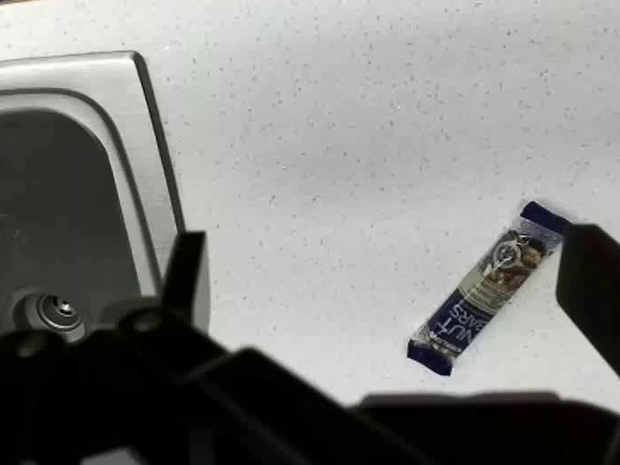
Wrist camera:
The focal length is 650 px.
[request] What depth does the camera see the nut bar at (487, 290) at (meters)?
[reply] Roughly 0.489 meters.
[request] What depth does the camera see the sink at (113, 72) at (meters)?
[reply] Roughly 0.471 meters.
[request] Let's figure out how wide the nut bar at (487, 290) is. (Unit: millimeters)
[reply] Roughly 36 millimeters.
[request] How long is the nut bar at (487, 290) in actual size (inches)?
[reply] Roughly 6.2 inches.
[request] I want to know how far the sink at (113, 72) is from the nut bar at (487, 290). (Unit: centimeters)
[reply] Roughly 32.0 centimeters.
